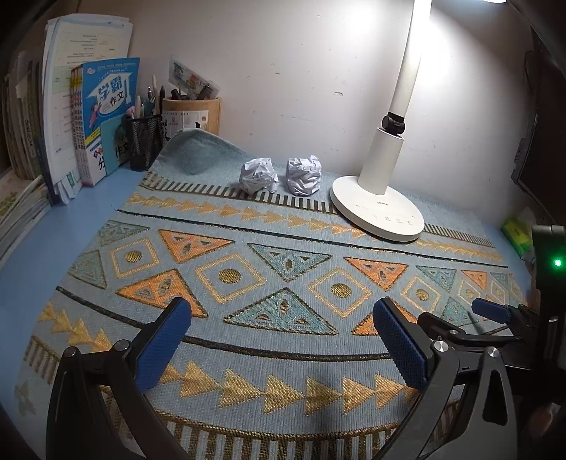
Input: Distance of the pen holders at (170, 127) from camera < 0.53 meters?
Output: yes
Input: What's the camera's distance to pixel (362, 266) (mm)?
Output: Around 215 millimeters.
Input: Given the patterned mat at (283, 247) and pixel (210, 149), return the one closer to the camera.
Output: The patterned mat at (283, 247) is nearer.
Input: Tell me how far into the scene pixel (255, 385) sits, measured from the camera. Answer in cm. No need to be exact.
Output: Its depth is about 12 centimeters.
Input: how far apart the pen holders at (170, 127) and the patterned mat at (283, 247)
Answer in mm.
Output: Estimated: 239 millimeters.
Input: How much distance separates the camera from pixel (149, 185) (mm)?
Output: About 266 millimeters.
